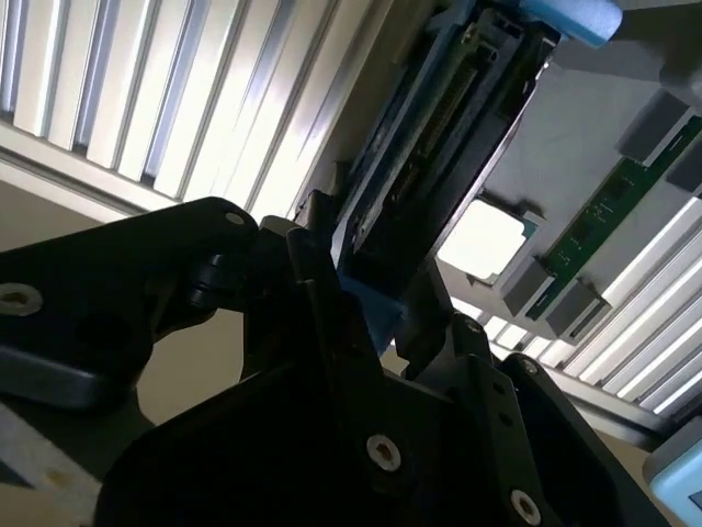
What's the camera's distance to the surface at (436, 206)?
Around 103 millimeters.

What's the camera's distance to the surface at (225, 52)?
Around 232 millimeters.

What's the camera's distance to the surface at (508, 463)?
Around 73 millimeters.

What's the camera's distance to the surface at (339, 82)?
Around 235 millimeters.

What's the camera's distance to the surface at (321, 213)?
Around 137 millimeters.

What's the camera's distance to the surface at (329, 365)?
Around 77 millimeters.

